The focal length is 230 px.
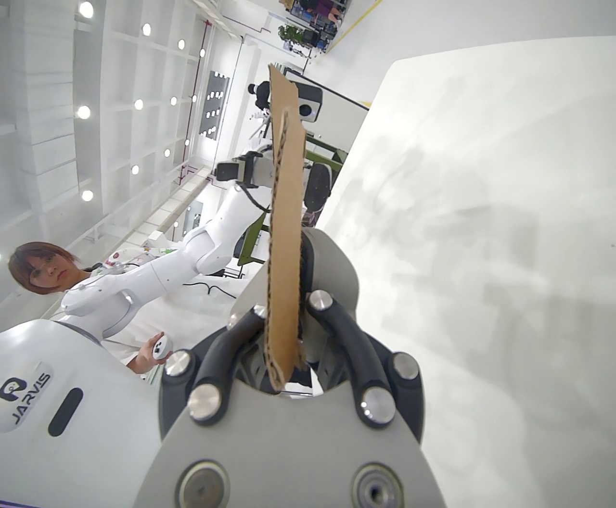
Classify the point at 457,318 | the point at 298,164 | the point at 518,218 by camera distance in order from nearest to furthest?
the point at 298,164 → the point at 518,218 → the point at 457,318

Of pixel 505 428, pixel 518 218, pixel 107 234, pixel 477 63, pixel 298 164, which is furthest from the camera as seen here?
pixel 107 234

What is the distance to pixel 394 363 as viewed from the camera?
2.75 inches

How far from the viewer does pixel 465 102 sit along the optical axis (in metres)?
0.27

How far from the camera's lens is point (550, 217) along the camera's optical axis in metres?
0.16

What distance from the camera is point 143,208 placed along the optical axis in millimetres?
5473

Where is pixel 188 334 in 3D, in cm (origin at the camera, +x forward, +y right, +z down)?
(78.5, -41.4, 34.8)

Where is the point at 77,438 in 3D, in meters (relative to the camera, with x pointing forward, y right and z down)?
(0.279, -0.332, 0.296)

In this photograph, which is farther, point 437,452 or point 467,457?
point 437,452

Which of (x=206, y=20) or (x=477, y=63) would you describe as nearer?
(x=477, y=63)

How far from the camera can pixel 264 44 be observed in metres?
4.97

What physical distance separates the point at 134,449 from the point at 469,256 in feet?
1.80

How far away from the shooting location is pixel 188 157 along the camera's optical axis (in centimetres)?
614.9

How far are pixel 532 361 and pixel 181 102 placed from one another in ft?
23.02

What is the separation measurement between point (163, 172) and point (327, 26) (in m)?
5.04

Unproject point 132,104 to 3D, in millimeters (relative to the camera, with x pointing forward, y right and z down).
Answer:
(4202, -3355, -2544)

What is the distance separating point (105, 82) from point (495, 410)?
5572 mm

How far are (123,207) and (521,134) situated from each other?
634.1 centimetres

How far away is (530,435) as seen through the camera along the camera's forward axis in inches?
5.08

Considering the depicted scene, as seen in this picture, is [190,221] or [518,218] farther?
[190,221]

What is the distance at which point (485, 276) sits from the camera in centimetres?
19.5

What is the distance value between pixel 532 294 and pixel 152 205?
272.66 inches

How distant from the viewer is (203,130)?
593.4cm
